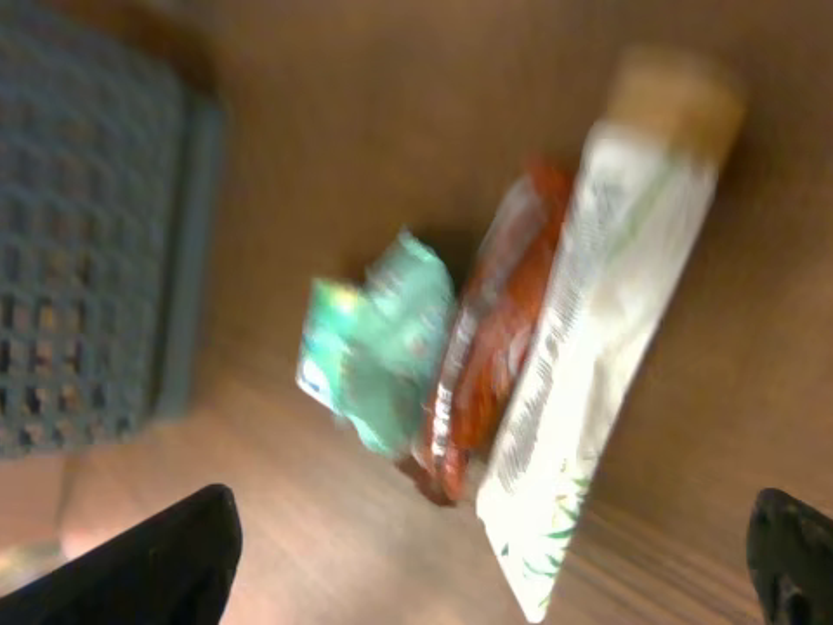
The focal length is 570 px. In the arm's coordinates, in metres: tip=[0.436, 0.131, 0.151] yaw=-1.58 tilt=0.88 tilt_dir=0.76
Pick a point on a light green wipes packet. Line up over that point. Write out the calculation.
Light green wipes packet: pixel (375, 327)
Going straight down, the gripper lands at: (757, 454)
Offset right in the image ≈ -0.173 m
Offset up in the image ≈ 0.056 m
Image right, in the arm's axes = (cos(yaw), sin(yaw)) = (cos(-1.58), sin(-1.58)) = (-0.009, -1.000)
Image up, in the arm's axes = (-sin(yaw), cos(yaw)) = (1.000, -0.009)
Move = offset right * image right + offset up * image up = -0.173 * (-0.009, -1.000) + 0.056 * (1.000, -0.009) = (0.058, 0.172) m
Target = tip + move = (0.436, 0.131) + (0.058, 0.172) = (0.494, 0.303) m
Distance to move = sqrt(0.058^2 + 0.172^2) = 0.182 m
Lined up before moving (within 0.02 m)? 0.182 >= 0.02, so no
